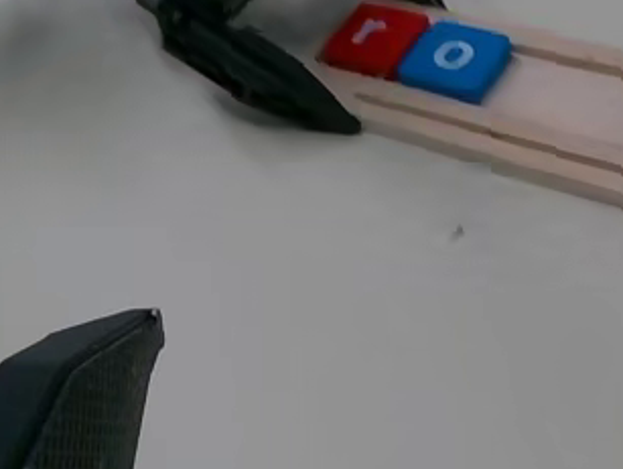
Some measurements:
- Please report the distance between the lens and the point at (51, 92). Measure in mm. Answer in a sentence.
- The distance between the lens and the point at (51, 92) is 343 millimeters.
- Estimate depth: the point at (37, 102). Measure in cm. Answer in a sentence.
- The range from the camera to the point at (37, 102) is 34.1 centimeters.
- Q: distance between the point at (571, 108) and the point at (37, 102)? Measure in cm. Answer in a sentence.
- The distance separating the point at (571, 108) and the point at (37, 102) is roughly 21.6 centimeters.
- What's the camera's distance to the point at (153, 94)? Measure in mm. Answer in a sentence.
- Relative to the camera, the point at (153, 94) sits at a depth of 324 millimeters.
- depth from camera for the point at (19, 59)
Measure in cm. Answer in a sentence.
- Seen from the camera, the point at (19, 59) lies at a depth of 36.5 centimeters.
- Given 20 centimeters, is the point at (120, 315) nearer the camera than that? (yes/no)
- Yes
